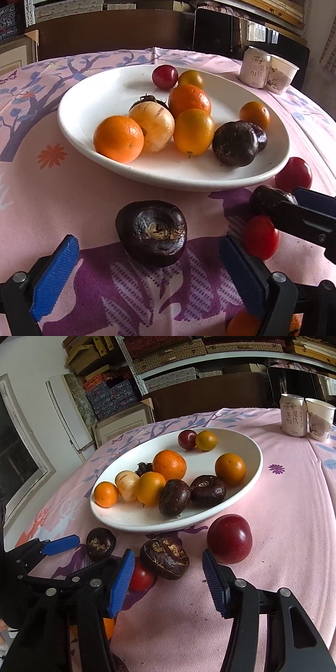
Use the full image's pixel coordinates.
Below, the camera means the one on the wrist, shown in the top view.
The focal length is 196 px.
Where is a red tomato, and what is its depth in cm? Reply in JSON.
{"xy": [259, 237], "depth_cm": 11.3}
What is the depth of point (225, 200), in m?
0.153
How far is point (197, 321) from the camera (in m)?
0.095
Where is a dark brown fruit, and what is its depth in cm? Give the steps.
Location: (151, 234)
Endpoints: (117, 234), (187, 234)
Apparent span = 187 - 117 = 70 px
True span: about 4.2 cm
Depth = focal length * true span / apparent span = 196 * 4.2 / 70 = 11.8 cm
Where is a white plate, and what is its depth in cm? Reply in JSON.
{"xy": [94, 110], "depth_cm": 20.8}
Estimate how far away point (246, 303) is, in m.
0.067
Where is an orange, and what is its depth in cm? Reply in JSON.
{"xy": [242, 335], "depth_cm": 6.8}
